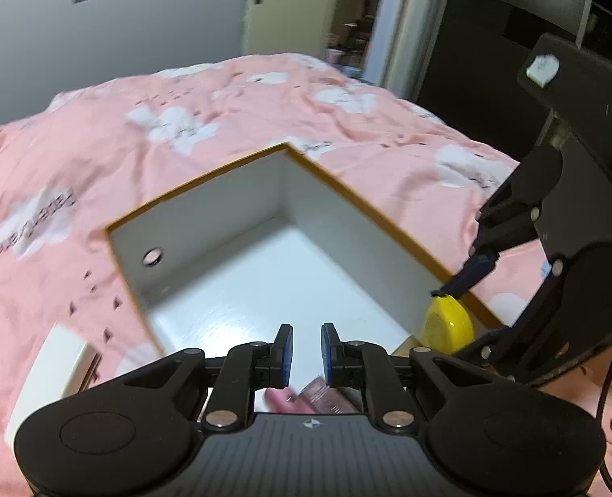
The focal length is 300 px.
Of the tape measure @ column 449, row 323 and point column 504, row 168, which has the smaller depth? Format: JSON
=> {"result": "tape measure @ column 449, row 323"}
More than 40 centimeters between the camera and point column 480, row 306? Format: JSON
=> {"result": false}
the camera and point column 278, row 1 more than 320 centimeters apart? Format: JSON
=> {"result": false}
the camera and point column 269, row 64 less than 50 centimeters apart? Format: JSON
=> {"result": false}
